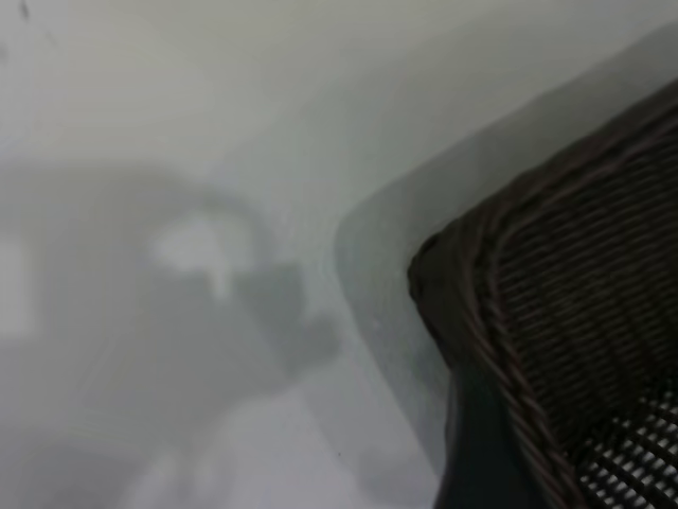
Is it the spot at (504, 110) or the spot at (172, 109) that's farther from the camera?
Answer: The spot at (504, 110).
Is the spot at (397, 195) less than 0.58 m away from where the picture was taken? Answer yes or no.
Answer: Yes.
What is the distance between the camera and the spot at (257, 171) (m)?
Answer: 0.314 m.
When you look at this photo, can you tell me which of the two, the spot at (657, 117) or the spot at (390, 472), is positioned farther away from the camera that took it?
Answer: The spot at (390, 472).
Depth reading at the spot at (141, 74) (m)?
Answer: 0.297 m.
